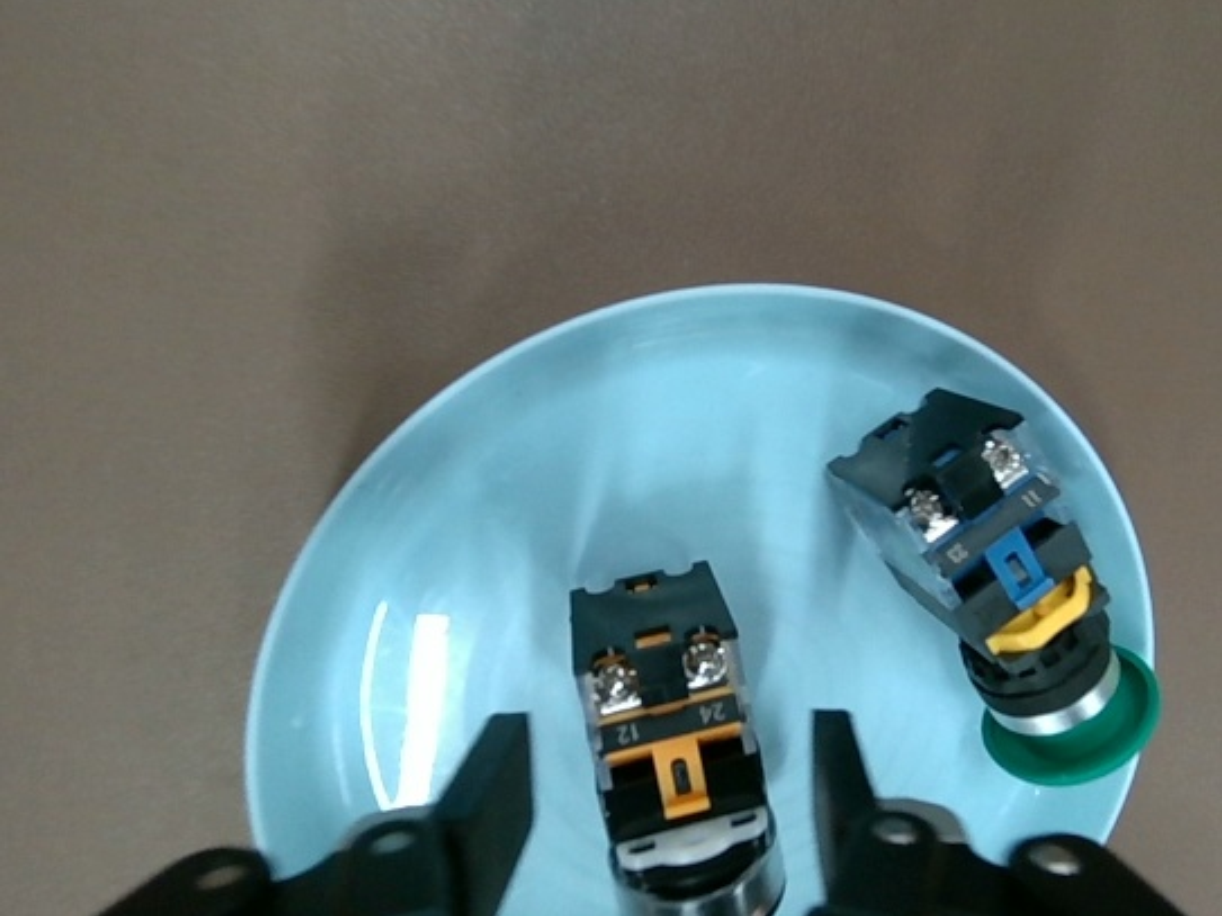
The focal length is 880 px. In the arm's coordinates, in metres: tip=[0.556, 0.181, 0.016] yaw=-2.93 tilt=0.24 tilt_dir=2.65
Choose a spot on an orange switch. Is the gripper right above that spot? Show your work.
Orange switch: pixel (671, 743)
Spot straight below the gripper: (672, 755)
Error right in the image ≈ -0.001 m
Error up in the image ≈ 0.009 m
Image right, in the arm's axes = (cos(yaw), sin(yaw)) = (cos(-2.93), sin(-2.93)) = (-0.978, -0.210)
Image up, in the arm's axes = (-sin(yaw), cos(yaw)) = (0.210, -0.978)
Move = error right · image right + error up · image up = -0.001 · (-0.978, -0.210) + 0.009 · (0.210, -0.978) = (0.003, -0.009) m
Goal = tip + move = (0.556, 0.181) + (0.003, -0.009) = (0.559, 0.172) m
Length of the move = √(0.003² + (-0.009)²) = 0.009 m
Lined up (within 0.02 m)? 0.009 < 0.02, so yes
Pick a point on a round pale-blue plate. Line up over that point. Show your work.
Round pale-blue plate: pixel (451, 550)
Spot straight below the gripper: (672, 755)
Error right in the image ≈ -0.040 m
Error up in the image ≈ 0.035 m
Image right, in the arm's axes = (cos(yaw), sin(yaw)) = (cos(-2.93), sin(-2.93)) = (-0.978, -0.210)
Image up, in the arm's axes = (-sin(yaw), cos(yaw)) = (0.210, -0.978)
Move = error right · image right + error up · image up = -0.040 · (-0.978, -0.210) + 0.035 · (0.210, -0.978) = (0.046, -0.026) m
Goal = tip + move = (0.556, 0.181) + (0.046, -0.026) = (0.602, 0.155) m
Length of the move = √(0.046² + (-0.026)²) = 0.053 m
Lined up before moving (within 0.02 m)? 0.053 ≥ 0.02, so no
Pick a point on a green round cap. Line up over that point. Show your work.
Green round cap: pixel (1076, 741)
Spot straight below the gripper: (672, 755)
Error right in the image ≈ 0.082 m
Error up in the image ≈ -0.006 m
Image right, in the arm's axes = (cos(yaw), sin(yaw)) = (cos(-2.93), sin(-2.93)) = (-0.978, -0.210)
Image up, in the arm's axes = (-sin(yaw), cos(yaw)) = (0.210, -0.978)
Move = error right · image right + error up · image up = 0.082 · (-0.978, -0.210) + (-0.006) · (0.210, -0.978) = (-0.081, -0.011) m
Goal = tip + move = (0.556, 0.181) + (-0.081, -0.011) = (0.475, 0.170) m
Length of the move = √((-0.081)² + (-0.011)²) = 0.082 m
Lined up before moving (within 0.02 m)? 0.082 ≥ 0.02, so no
